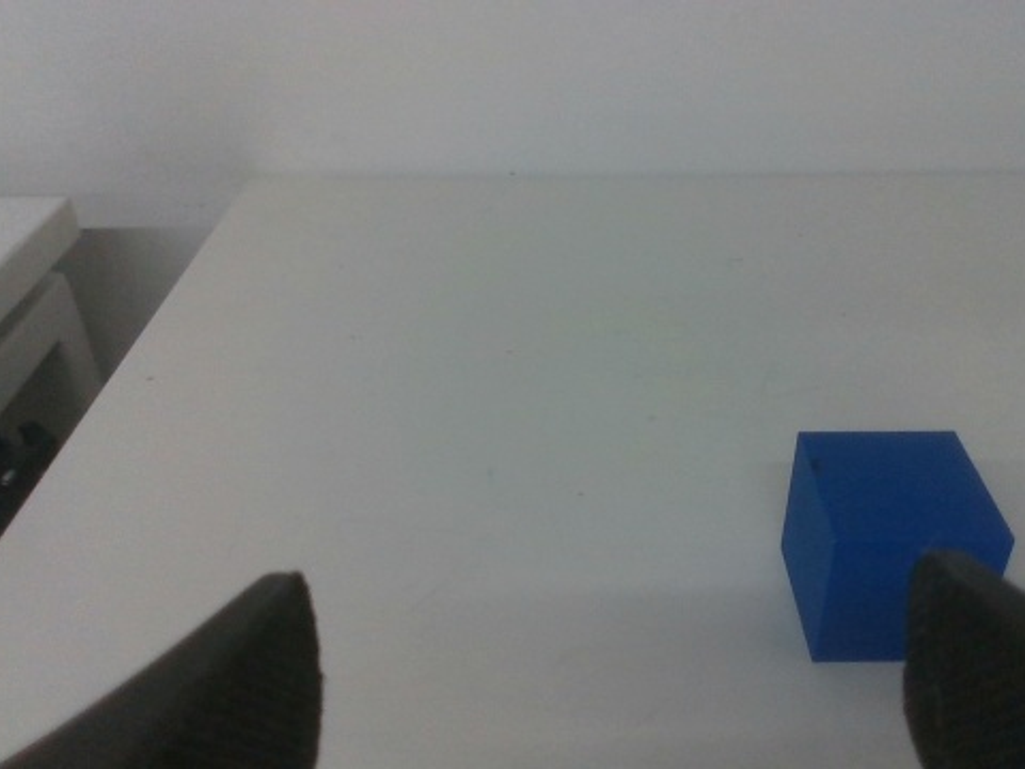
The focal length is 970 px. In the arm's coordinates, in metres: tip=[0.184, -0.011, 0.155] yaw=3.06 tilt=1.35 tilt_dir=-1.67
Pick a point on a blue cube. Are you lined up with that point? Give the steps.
Blue cube: pixel (893, 543)
Where the gripper would land if lowered straight down: below the image
Gap right in the image ≈ 0.082 m
Gap up in the image ≈ 0.115 m
Image right, in the arm's axes = (cos(yaw), sin(yaw)) = (cos(3.06), sin(3.06)) = (-0.997, 0.082)
Image up, in the arm's axes = (-sin(yaw), cos(yaw)) = (-0.082, -0.997)
Move = gap right · image right + gap up · image up = 0.082 · (-0.997, 0.082) + 0.115 · (-0.082, -0.997) = (-0.091, -0.108) m
New position = tip + move = (0.184, -0.011) + (-0.091, -0.108) = (0.093, -0.119) m
Length of the move = √((-0.091)² + (-0.108)²) = 0.141 m
Lined up (within 0.02 m)? 0.141 ≥ 0.02, so no
